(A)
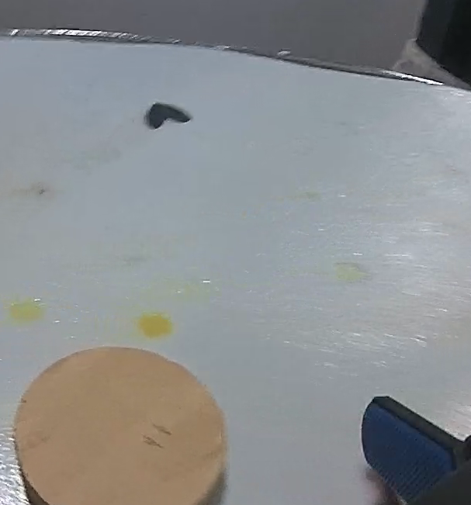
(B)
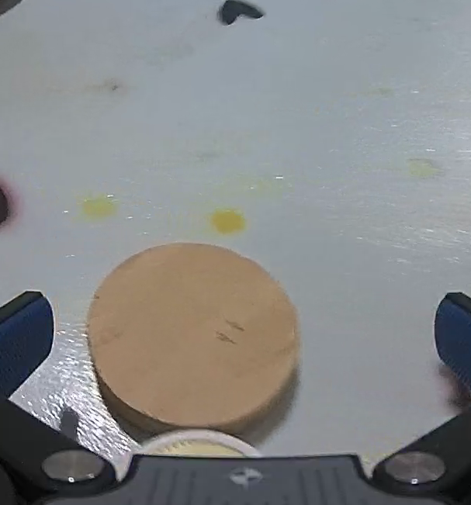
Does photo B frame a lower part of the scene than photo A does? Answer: Yes.
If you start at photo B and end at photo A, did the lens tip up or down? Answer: Up.
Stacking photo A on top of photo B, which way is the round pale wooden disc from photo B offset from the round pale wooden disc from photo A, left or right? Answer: Right.
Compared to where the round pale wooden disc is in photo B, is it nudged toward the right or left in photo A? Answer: Left.
